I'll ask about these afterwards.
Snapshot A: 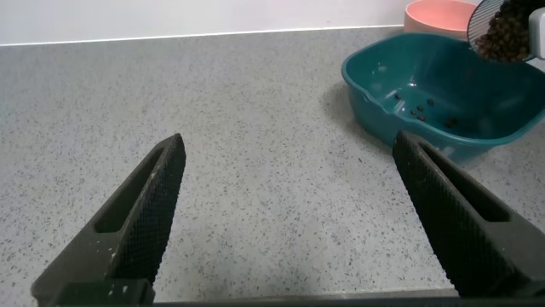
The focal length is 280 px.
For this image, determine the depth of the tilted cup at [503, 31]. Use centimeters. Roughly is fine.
28 centimeters or so.

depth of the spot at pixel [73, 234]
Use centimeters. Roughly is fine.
Roughly 28 centimeters.

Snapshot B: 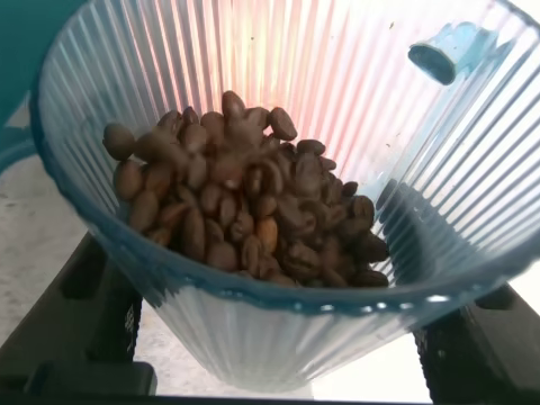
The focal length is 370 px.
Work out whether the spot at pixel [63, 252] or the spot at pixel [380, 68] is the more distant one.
Farther: the spot at pixel [63, 252]

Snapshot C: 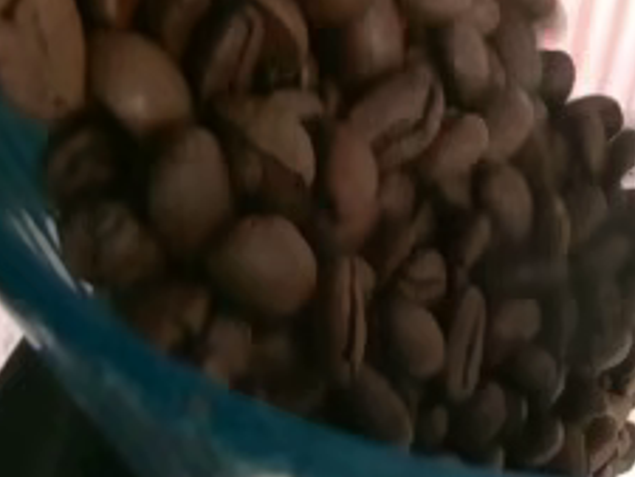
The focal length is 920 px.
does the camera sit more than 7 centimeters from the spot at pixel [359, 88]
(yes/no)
Yes

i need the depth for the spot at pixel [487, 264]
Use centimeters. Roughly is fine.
Roughly 11 centimeters from the viewpoint.

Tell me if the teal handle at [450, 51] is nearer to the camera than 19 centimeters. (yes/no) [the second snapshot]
Yes

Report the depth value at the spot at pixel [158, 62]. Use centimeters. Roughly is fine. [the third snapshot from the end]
Its depth is about 53 centimeters.

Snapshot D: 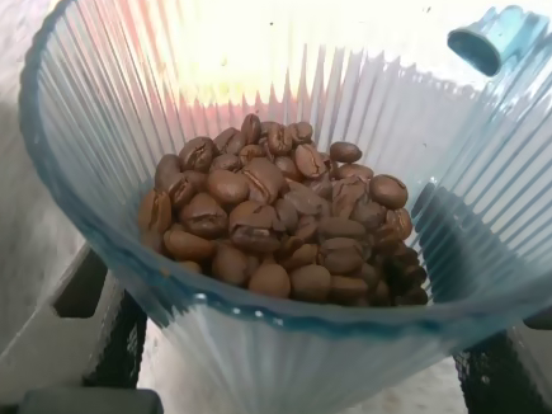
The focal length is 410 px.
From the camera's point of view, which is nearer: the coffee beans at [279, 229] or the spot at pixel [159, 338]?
The coffee beans at [279, 229], it seems.

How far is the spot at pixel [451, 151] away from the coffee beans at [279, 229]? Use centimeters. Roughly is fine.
Straight line: 6 centimeters.

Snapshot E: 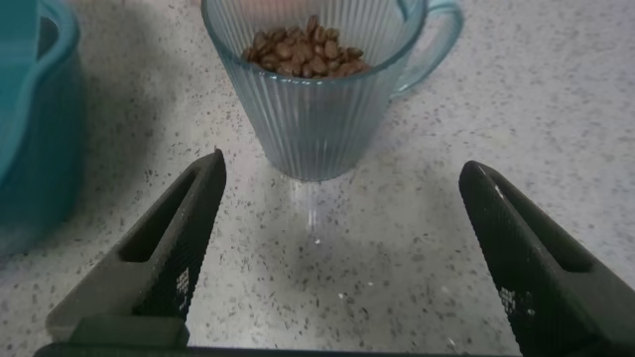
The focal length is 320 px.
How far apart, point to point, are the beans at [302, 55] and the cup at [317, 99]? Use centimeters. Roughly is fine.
Around 6 centimeters, point to point.

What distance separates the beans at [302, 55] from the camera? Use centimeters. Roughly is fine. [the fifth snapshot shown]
Around 17 centimeters.

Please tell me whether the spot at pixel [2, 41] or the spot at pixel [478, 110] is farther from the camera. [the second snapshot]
It would be the spot at pixel [2, 41].

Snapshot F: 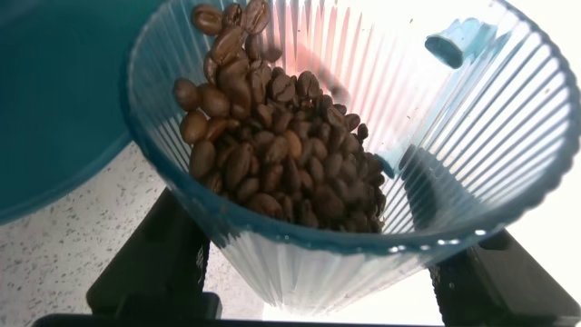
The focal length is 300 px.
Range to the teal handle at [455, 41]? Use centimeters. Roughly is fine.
The camera is 11 centimeters from the teal handle at [455, 41].

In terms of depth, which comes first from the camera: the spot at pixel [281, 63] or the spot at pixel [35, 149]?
The spot at pixel [35, 149] sits closer.

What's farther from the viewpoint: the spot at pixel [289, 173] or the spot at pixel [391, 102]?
It would be the spot at pixel [391, 102].

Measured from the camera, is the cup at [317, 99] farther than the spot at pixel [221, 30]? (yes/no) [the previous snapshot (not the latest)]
No

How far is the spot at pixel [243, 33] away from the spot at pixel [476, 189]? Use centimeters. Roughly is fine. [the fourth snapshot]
About 8 centimeters.

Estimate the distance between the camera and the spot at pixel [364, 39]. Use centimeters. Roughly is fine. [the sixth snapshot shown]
Roughly 12 centimeters from the viewpoint.

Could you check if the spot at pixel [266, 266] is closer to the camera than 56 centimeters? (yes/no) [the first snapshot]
Yes

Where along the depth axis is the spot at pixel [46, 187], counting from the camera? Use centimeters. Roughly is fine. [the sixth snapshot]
The depth is 9 centimeters.

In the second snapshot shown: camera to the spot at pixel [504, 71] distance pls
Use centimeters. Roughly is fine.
10 centimeters.

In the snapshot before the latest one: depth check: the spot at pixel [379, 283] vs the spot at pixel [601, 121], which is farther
I think the spot at pixel [601, 121].

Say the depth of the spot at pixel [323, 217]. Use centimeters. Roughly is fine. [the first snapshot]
Somewhere near 29 centimeters.

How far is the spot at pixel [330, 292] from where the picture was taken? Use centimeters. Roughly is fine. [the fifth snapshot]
The spot at pixel [330, 292] sits about 18 centimeters away.

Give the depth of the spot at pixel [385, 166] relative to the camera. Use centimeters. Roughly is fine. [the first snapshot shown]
It's roughly 34 centimeters from the lens.

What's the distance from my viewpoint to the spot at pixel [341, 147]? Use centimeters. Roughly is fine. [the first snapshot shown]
The depth is 36 centimeters.

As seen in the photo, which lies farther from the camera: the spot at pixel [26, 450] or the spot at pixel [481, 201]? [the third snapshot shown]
The spot at pixel [481, 201], by depth.

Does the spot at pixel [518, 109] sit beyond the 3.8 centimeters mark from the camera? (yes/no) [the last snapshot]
Yes

